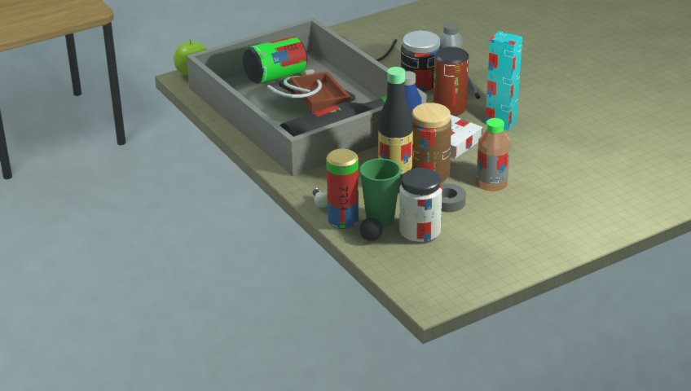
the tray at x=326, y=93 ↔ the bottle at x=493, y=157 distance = 0.4m
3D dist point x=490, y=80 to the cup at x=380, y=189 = 0.4m
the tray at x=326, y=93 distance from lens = 2.6m
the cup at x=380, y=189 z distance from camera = 2.2m
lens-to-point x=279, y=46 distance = 2.6m
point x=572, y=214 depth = 2.3m
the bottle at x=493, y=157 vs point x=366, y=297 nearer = the bottle at x=493, y=157
